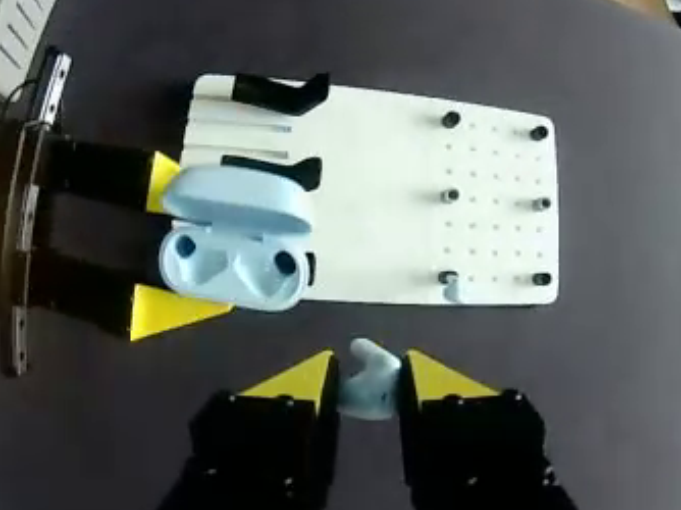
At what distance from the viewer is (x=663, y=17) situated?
4.112 feet

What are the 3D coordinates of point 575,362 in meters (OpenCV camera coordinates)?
(0.198, 0.098, 0.324)

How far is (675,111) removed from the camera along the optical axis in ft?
1.17

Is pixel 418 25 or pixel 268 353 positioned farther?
pixel 418 25

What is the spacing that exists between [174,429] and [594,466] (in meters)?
0.36

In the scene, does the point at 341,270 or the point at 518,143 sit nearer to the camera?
the point at 341,270

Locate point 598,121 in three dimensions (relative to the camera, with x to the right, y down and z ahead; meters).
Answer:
(0.244, -0.122, 0.342)

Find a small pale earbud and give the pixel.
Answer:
[370, 384]

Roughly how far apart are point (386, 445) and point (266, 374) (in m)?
0.10

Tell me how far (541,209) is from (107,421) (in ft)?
1.25

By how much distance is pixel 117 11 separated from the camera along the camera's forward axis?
0.30 m

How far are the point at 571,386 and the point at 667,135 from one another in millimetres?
287

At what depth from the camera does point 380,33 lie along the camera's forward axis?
324mm

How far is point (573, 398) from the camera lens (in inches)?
12.69

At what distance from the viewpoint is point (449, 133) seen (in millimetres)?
317

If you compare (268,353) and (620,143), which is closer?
(268,353)

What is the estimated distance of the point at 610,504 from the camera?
1.051ft

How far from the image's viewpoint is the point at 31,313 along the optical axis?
280 millimetres
